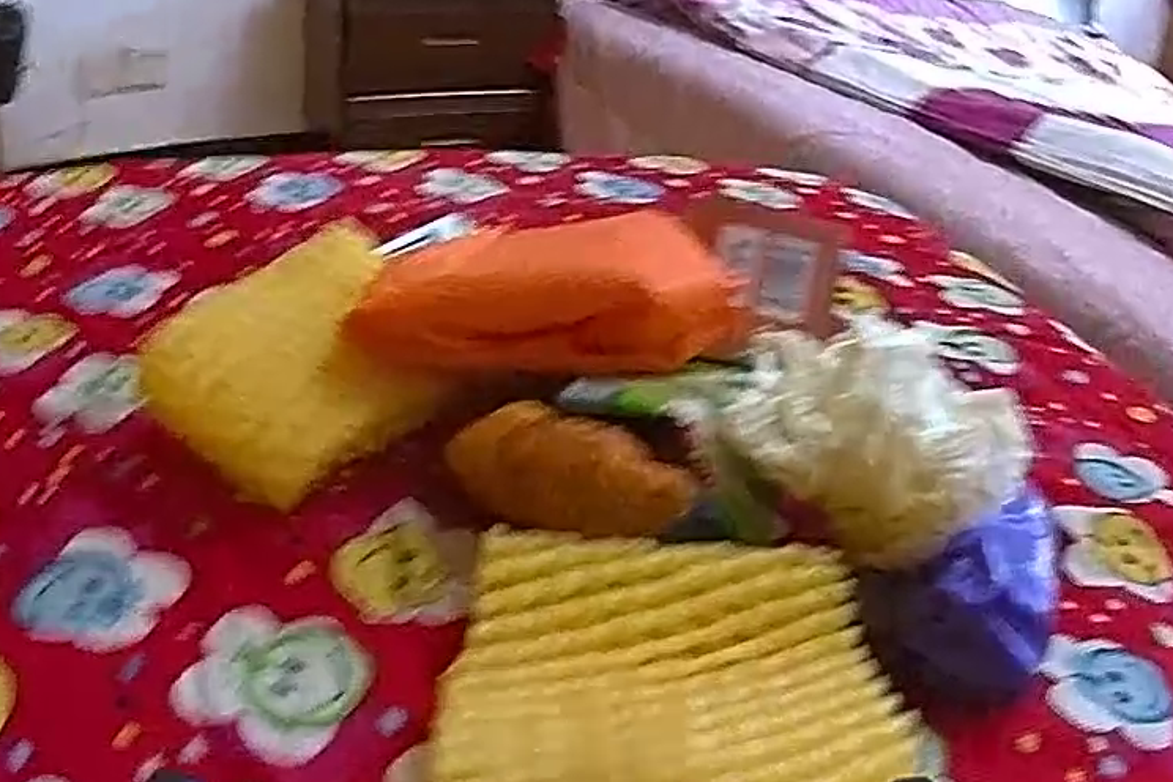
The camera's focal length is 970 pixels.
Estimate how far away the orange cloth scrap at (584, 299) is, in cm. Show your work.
Real span ~ 9.4 cm
Edge pixels: (344, 328), (735, 281)
Span in the image = sqrt((735 - 344)**2 + (328 - 281)**2) = 394 px
Distance from the camera = focal length * real span / span in the image = 970 * 9.4 / 394 = 23.1 cm
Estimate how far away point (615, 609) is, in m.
0.180
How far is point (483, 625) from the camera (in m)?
0.177
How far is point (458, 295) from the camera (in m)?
0.215
